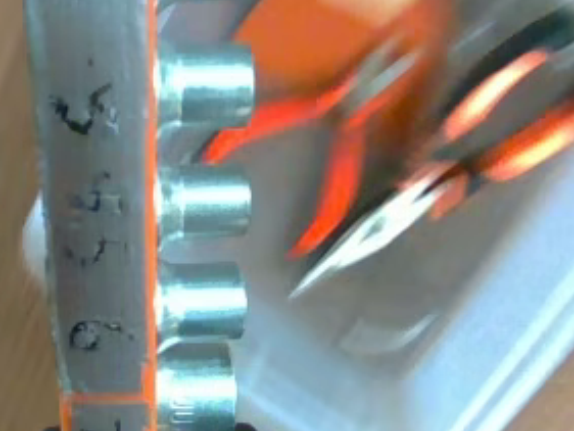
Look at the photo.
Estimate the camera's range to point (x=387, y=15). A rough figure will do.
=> 32 centimetres
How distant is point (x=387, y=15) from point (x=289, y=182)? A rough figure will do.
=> 9 centimetres
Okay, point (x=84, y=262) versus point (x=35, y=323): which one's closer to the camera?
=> point (x=84, y=262)
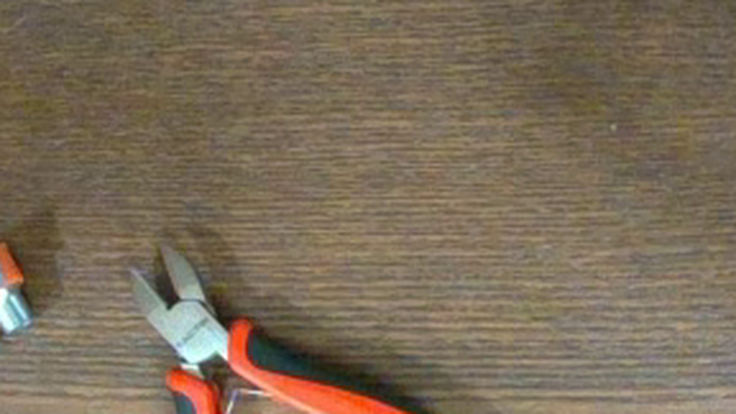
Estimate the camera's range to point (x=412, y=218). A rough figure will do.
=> 20 centimetres
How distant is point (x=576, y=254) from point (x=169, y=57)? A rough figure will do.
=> 11 centimetres
